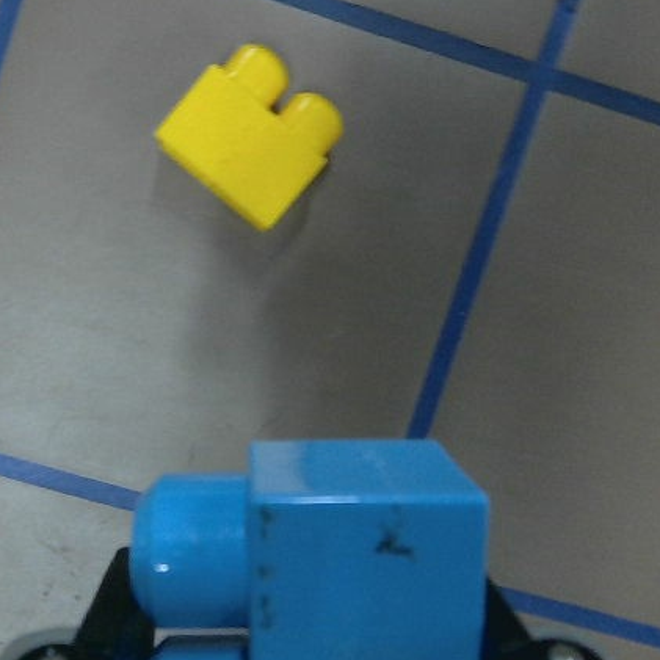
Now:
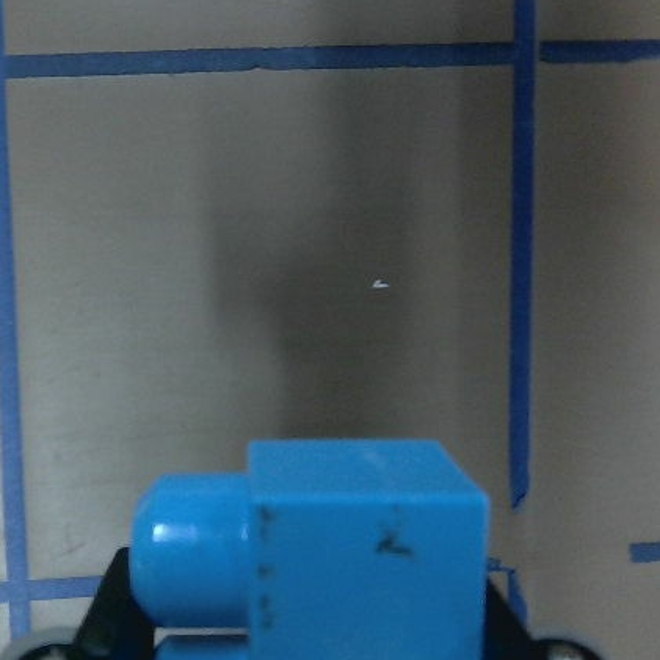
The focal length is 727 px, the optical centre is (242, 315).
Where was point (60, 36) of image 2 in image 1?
[606, 66]
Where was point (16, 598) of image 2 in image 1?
hidden
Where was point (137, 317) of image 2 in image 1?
[577, 347]
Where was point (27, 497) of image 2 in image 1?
hidden
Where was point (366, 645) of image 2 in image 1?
moved
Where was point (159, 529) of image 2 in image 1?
moved
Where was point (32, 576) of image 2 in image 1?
hidden
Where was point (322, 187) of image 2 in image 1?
out of view
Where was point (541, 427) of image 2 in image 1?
out of view
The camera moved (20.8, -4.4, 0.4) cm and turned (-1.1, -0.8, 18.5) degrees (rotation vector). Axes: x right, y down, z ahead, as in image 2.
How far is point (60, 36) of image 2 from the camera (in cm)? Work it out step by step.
Same point in image 1: (606, 66)
Lens distortion: small
Corrected for the turn = (606, 66) rotated by (1.1, 0.8, -18.5) degrees = (520, -57)
Shift in x = 520 - 60 = 460 px
Pixels from centre = 520 - 242 = 278 px
Depth = (focal length * move right - pixels from centre * move ahead) / shift = (727 * 20.8 - 278 * 0.4) / 460 = (15121.6 - 111.2) / 460 = 15010.4 / 460 = 32.6 cm
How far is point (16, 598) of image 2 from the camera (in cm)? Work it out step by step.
Same point in image 1: hidden, so can't triangulate
Depth ~ 34.6 cm
